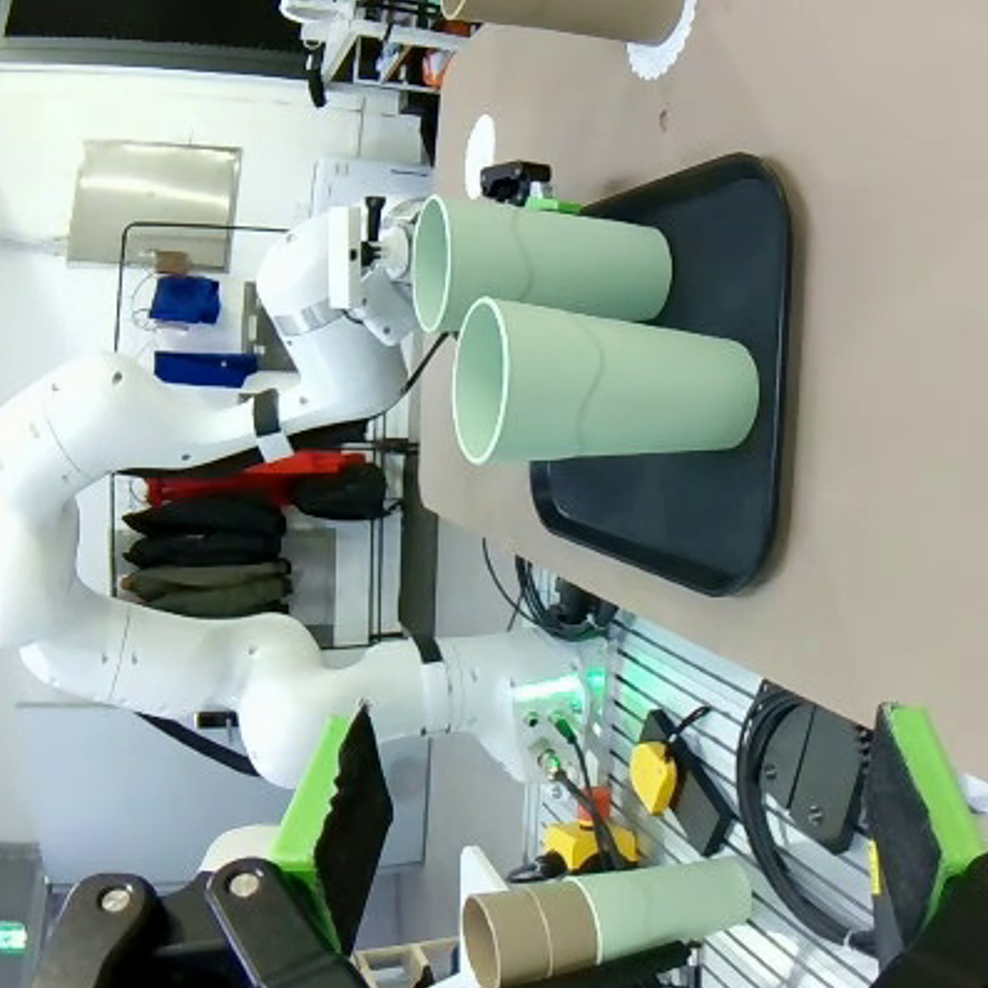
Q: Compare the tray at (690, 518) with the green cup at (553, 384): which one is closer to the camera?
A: the green cup
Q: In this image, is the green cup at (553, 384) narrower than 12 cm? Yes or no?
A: yes
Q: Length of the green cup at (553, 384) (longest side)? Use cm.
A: 17.2 cm
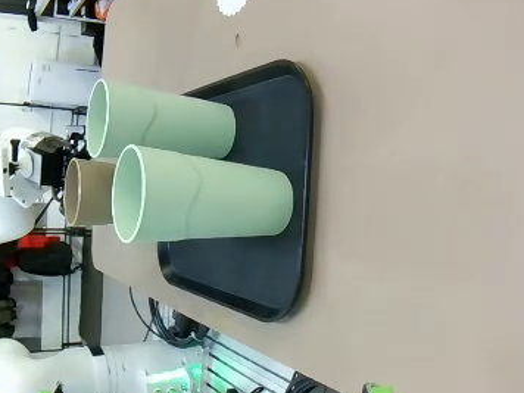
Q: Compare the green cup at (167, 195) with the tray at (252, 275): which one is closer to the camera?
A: the green cup
